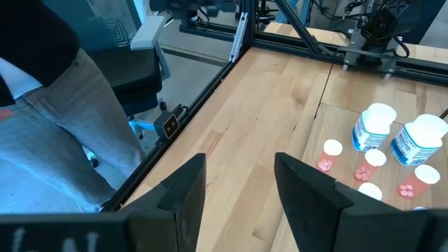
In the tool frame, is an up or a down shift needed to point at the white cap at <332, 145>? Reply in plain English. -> To aim directly at the white cap at <332, 145>, the end effector must shift, in its own frame, down.
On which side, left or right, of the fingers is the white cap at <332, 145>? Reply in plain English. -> Measured against the claw, the white cap at <332, 145> lies right.
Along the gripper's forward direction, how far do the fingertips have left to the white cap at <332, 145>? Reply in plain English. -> The approach depth from the fingertips to the white cap at <332, 145> is about 22.2 cm.
